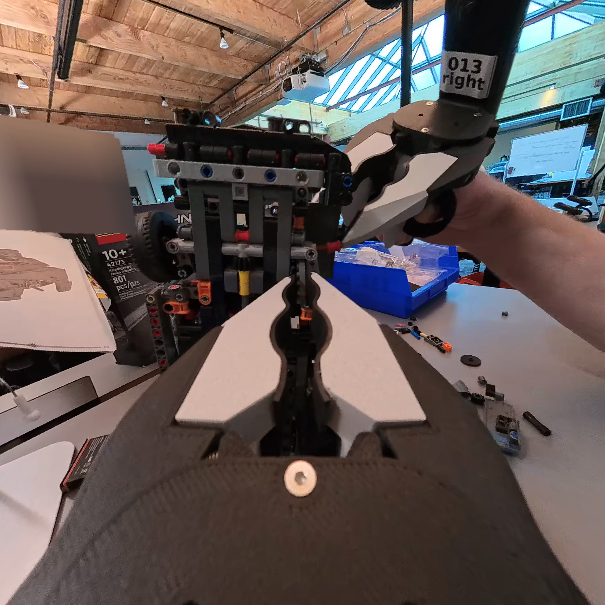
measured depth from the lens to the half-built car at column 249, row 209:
13.2 centimetres
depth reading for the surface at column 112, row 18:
317.8 centimetres
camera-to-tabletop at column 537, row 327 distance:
40.7 centimetres
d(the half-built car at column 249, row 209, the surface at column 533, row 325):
50.5 centimetres
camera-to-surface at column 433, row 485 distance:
4.8 centimetres
